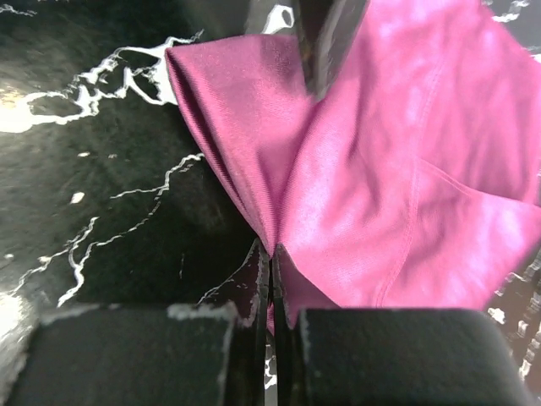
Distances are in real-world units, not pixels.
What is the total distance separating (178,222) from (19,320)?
61 mm

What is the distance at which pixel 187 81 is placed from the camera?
13.0cm

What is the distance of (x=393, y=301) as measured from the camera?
192mm

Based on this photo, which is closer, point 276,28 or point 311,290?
point 311,290

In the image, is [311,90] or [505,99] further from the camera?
[505,99]

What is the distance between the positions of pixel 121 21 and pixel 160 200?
0.219 ft

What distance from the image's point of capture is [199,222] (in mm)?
138

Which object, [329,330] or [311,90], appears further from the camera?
[311,90]

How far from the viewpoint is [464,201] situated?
229 millimetres

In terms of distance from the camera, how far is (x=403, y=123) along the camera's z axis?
0.644ft

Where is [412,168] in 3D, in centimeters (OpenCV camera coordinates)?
(8.4, -2.3, 20.1)

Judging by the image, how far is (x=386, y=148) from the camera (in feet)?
0.619

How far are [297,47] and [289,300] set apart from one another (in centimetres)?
12.0

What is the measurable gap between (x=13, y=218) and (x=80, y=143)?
32mm

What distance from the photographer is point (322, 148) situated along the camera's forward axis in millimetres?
163

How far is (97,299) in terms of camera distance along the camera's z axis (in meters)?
0.120

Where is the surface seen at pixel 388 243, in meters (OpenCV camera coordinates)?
(0.065, 0.021, 0.189)
